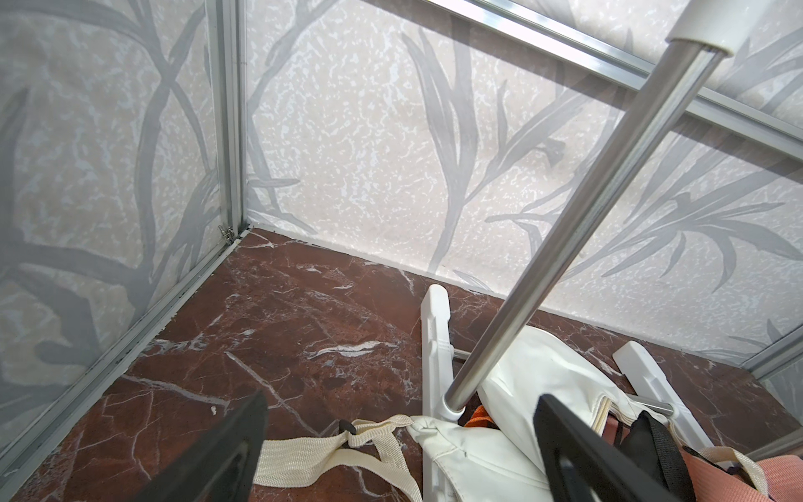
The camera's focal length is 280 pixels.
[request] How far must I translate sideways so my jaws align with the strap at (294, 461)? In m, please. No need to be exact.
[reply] Roughly 0.09 m to the left.
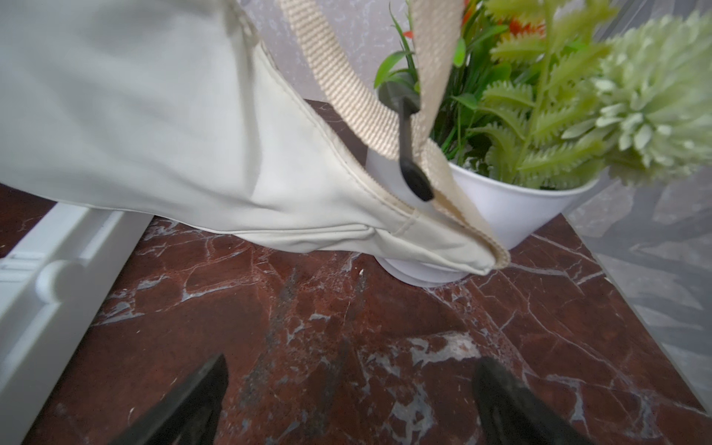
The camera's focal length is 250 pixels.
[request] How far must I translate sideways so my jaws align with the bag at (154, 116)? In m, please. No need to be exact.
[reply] Roughly 0.09 m to the left.
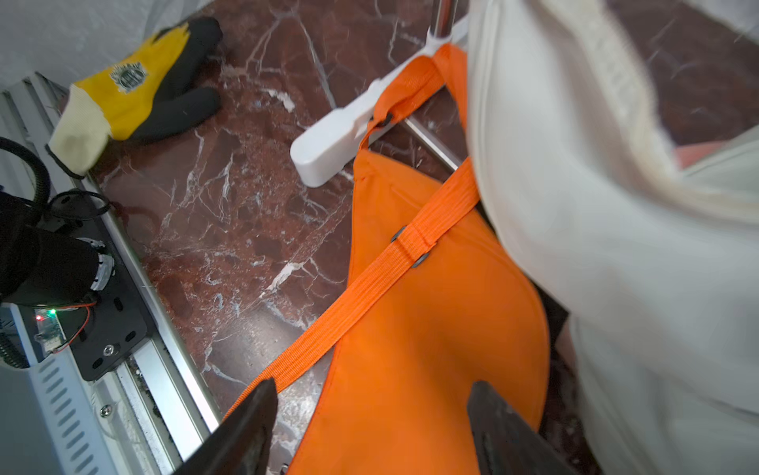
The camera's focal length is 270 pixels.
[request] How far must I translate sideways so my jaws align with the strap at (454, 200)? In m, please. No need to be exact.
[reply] Roughly 0.07 m to the right.
